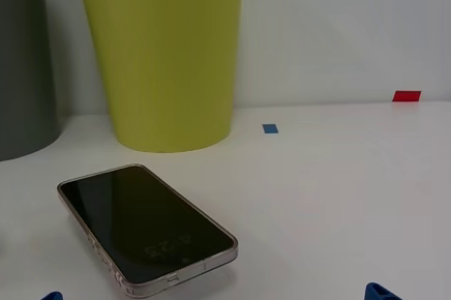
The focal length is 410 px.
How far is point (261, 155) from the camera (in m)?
0.485
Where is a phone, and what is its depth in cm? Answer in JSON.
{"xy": [143, 233], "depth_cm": 27.6}
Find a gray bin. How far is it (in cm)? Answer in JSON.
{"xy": [11, 99], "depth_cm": 46.9}
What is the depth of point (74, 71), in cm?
61.7
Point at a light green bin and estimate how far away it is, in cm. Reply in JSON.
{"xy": [164, 34], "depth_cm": 42.7}
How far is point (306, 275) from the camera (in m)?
0.292
